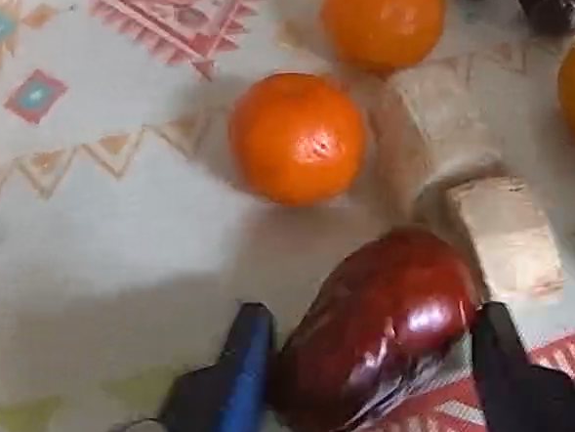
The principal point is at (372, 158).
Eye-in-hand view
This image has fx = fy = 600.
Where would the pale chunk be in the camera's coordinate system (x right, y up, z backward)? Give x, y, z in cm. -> (2.6, -1.4, -12.0)
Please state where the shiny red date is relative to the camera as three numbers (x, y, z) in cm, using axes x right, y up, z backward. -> (0.1, -3.0, -10.4)
